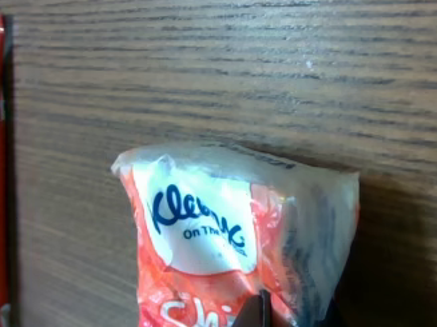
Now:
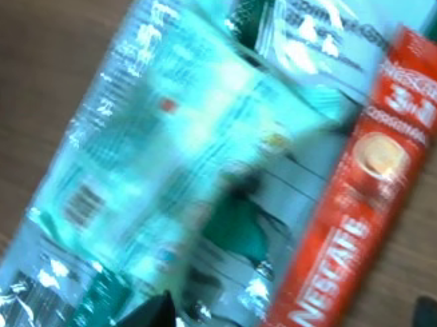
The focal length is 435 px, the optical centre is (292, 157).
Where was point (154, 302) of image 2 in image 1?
on the gripper
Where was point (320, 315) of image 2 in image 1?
out of view
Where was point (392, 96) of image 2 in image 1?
out of view
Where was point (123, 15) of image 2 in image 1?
out of view
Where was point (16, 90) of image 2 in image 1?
out of view
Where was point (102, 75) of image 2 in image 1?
out of view
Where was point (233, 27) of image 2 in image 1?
out of view
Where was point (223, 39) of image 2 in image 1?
out of view
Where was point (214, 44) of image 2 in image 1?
out of view
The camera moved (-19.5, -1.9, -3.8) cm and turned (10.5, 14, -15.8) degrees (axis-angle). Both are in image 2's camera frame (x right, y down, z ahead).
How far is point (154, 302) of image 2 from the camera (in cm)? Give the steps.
In image 1: it moves with the camera, so can't triangulate
Depth by eye ≈ 8.6 cm
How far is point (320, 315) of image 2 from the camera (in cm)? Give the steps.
In image 1: out of view, so can't triangulate
Depth by eye ≈ 16.7 cm
